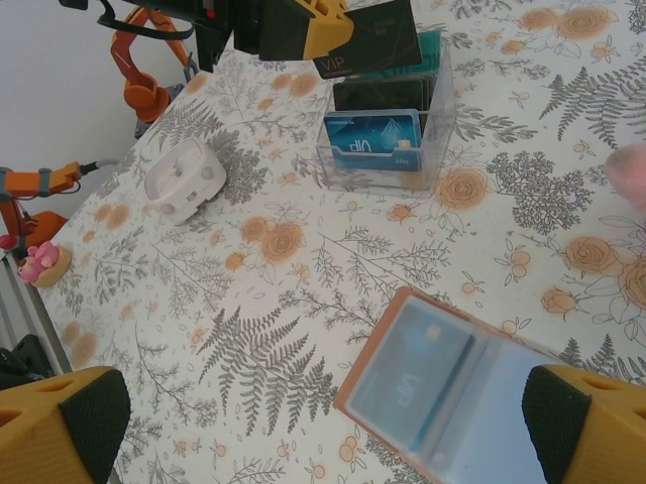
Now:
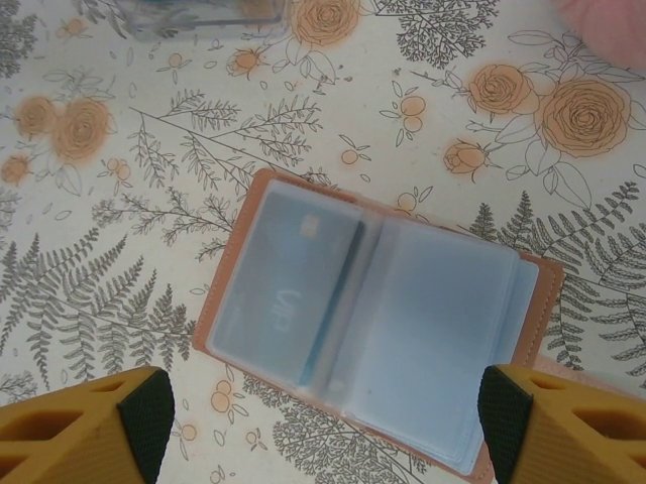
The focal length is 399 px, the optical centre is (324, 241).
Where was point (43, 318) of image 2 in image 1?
[232, 364]
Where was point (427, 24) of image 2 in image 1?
[536, 203]
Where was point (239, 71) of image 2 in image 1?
[395, 218]
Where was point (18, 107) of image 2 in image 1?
[245, 222]
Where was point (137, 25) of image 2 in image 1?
[331, 181]
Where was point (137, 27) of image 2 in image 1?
[331, 182]
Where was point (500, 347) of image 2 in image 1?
hidden
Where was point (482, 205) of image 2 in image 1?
[571, 339]
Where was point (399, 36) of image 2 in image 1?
[513, 209]
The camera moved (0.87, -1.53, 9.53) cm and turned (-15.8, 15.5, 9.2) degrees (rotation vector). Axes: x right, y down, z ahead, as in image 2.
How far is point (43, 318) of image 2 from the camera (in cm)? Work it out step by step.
Match in image 1: (232, 364)
Lens distortion: small
Corrected for the turn = (232, 364) rotated by (15.8, -15.5, -9.2) degrees = (130, 279)
Shift in x = 130 - 43 = 87 px
Pixels from centre = 130 - 324 = -194 px
Depth = (focal length · move right - pixels from centre · move ahead) / shift = (399 · 0.87 - (-194) · 9.53) / 87 = (347.13 - (-1848.82)) / 87 = 2195.95 / 87 = 25.2 cm
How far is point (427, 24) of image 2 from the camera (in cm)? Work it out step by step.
Match in image 1: (536, 203)
Lens distortion: small
Corrected for the turn = (536, 203) rotated by (15.8, -15.5, -9.2) degrees = (405, 70)
Shift in y = 70 - 24 = 46 px
Pixels from centre = 70 - 241 = -171 px
Depth = (focal length · move down - pixels from centre · move ahead) / shift = (399 · (-1.53) - (-171) · 9.53) / 46 = (-610.47 - (-1629.63)) / 46 = 1019.16 / 46 = 22.2 cm
